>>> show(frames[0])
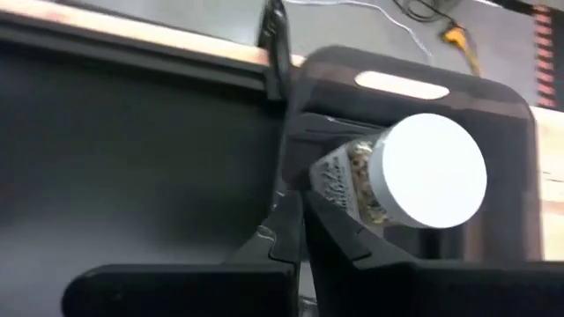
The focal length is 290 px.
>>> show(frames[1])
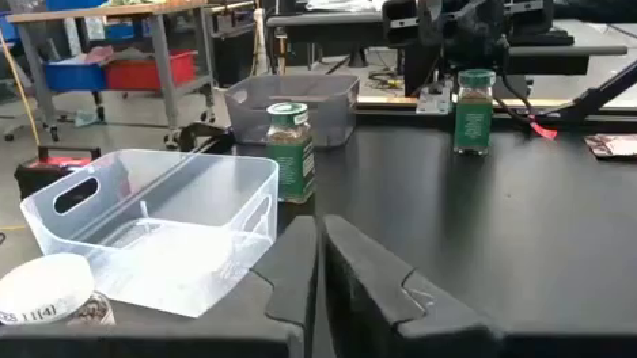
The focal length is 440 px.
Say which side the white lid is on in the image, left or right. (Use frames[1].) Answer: left
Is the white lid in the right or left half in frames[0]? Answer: right
